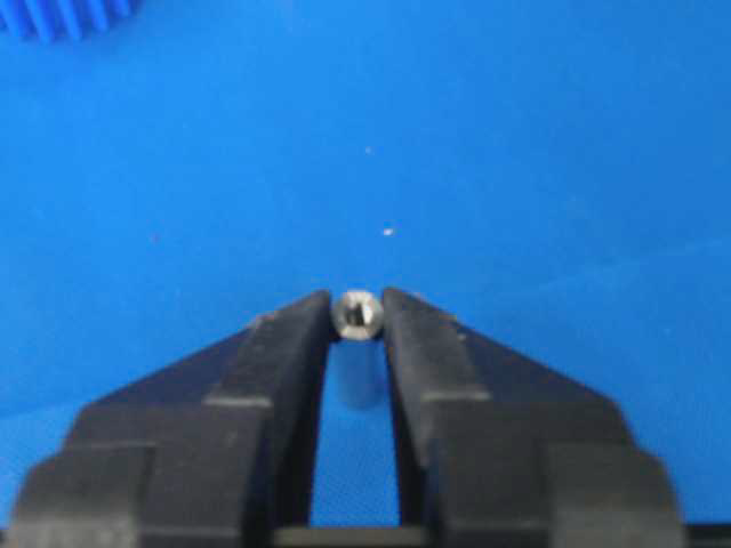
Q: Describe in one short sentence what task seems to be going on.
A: A gripper seems to be picking up or placing a small, shiny, pale object on a blue surface.
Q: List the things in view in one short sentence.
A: Two dark gripper fingers, a small shiny pale object, a blue surface and part of a ridged blue object are in view.
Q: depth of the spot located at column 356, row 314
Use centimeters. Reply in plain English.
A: The spot located at column 356, row 314 appears at a camera distance of 15.4 centimeters.
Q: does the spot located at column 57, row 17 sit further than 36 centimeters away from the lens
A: no
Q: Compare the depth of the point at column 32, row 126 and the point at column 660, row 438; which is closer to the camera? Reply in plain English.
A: Of the point at column 32, row 126 and the point at column 660, row 438, nearest the camera position is the point at column 660, row 438.
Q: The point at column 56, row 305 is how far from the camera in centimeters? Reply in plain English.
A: The distance from the camera to the point at column 56, row 305 is 21.3 centimeters.
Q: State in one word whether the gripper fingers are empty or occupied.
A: Occupied
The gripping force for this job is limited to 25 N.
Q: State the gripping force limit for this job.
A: 25 N
